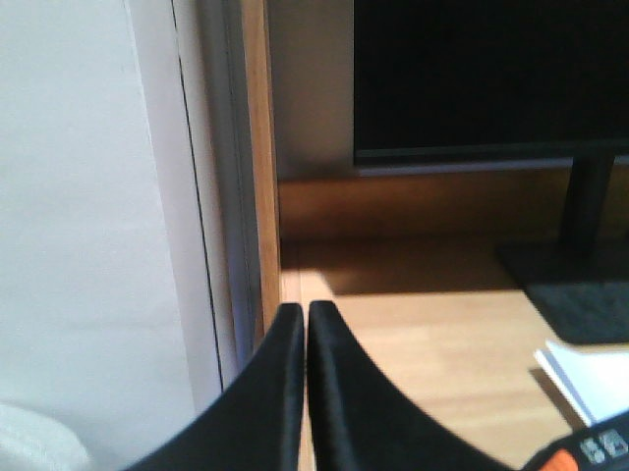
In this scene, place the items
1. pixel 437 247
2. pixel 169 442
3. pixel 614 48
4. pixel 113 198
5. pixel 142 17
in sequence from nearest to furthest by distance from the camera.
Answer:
pixel 169 442 → pixel 142 17 → pixel 113 198 → pixel 614 48 → pixel 437 247

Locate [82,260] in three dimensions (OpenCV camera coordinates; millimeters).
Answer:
(-162, 34, 368)

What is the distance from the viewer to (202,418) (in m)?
0.072

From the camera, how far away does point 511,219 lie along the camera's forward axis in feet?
2.017

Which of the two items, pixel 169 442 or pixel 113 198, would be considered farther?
pixel 113 198

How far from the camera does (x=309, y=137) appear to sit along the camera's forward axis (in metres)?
0.609

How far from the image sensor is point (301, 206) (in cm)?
60.1

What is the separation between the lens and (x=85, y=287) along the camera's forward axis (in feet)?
1.238

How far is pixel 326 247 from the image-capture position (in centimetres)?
60.1

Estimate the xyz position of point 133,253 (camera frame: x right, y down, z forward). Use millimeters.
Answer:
(-124, 28, 367)

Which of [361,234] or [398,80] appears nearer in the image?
[398,80]

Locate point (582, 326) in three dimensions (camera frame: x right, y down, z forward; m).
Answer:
(0.251, 0.099, 0.438)

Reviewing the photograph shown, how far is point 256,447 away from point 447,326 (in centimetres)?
42.2

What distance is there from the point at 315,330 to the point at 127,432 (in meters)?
0.409

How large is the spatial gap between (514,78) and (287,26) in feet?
0.897

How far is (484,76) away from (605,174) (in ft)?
0.734

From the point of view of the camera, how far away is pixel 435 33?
0.370 metres

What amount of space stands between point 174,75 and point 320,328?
33.3 centimetres

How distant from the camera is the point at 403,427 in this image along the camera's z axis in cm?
6.8

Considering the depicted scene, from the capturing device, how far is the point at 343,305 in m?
0.492

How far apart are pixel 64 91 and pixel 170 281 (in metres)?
0.153

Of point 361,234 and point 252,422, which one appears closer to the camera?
point 252,422

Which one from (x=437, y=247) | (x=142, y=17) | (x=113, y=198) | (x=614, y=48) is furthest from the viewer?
(x=437, y=247)
